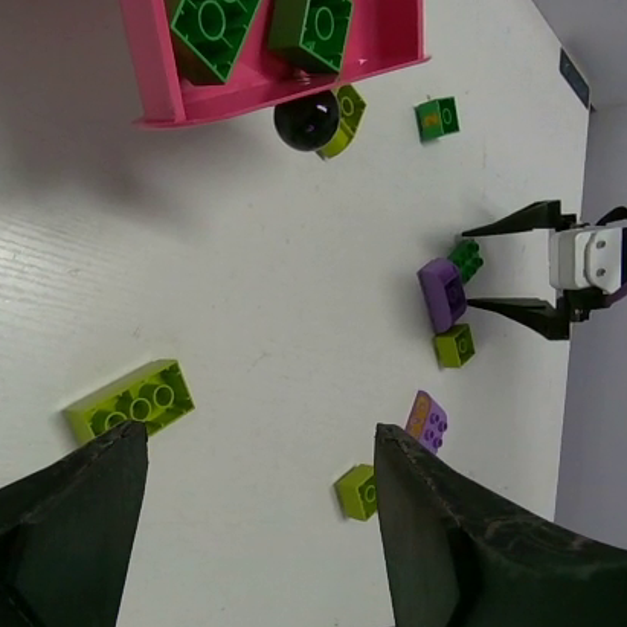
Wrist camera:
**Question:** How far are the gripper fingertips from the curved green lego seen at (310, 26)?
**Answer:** 7.9 inches

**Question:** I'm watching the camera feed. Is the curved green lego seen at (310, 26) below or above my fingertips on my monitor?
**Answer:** above

